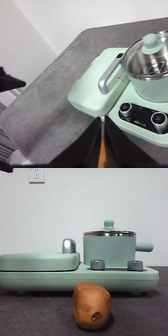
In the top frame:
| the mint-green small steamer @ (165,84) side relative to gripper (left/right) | Right |
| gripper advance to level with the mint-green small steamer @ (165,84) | 201 mm |
